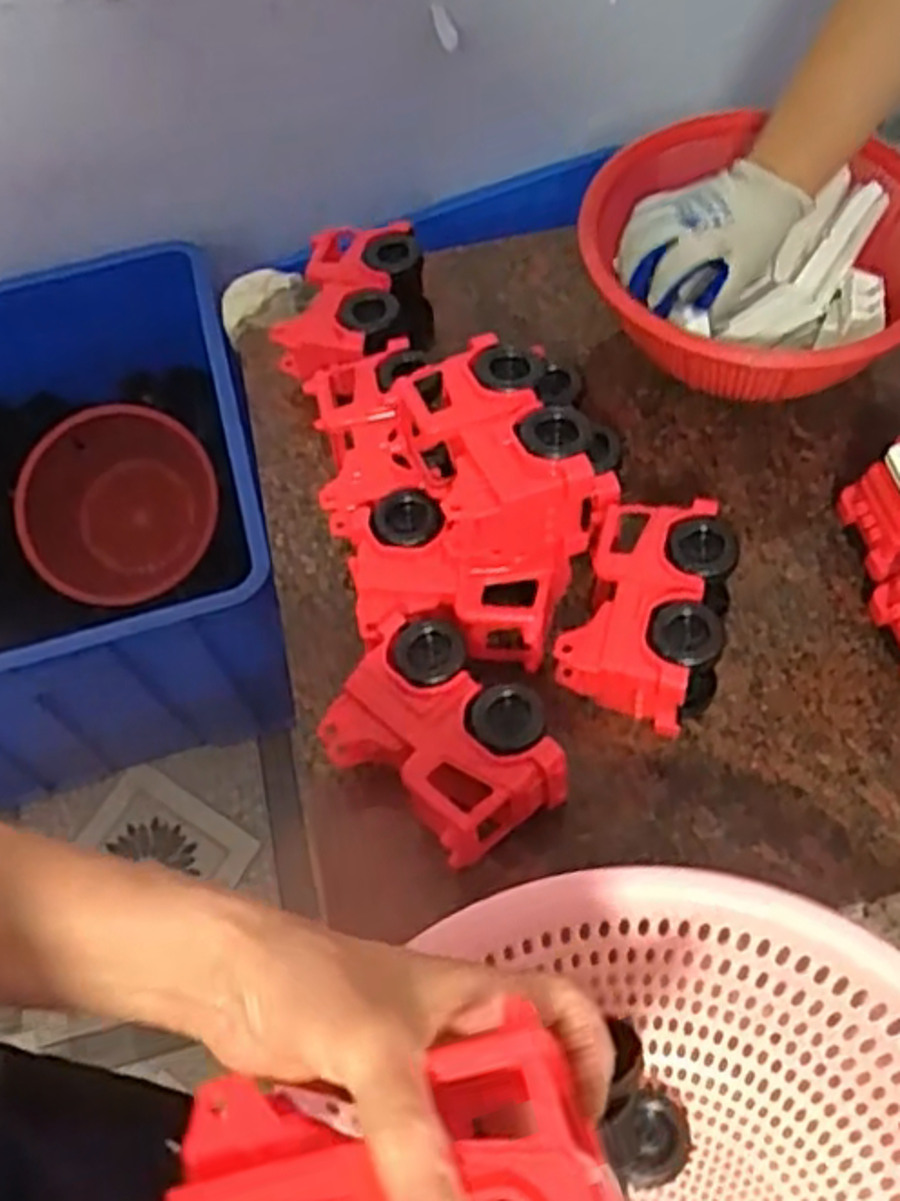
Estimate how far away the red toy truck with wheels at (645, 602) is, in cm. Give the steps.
Endpoints: (705, 498), (619, 714)
Physical size ~ 16.1 cm
Size in pixels = sqrt((705 - 619)**2 + (714 - 498)**2) = 232 px
Focal length ~ 1060 px
Depth = focal length * physical size / size in pixels = 1060 * 16.1 / 232 = 73.6 cm
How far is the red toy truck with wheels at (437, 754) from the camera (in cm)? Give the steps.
Endpoints: (368, 648), (555, 807)
Physical size ~ 15.8 cm
Size in pixels = sqrt((555 - 368)**2 + (807 - 648)**2) = 245 px
Depth = focal length * physical size / size in pixels = 1060 * 15.8 / 245 = 68.4 cm
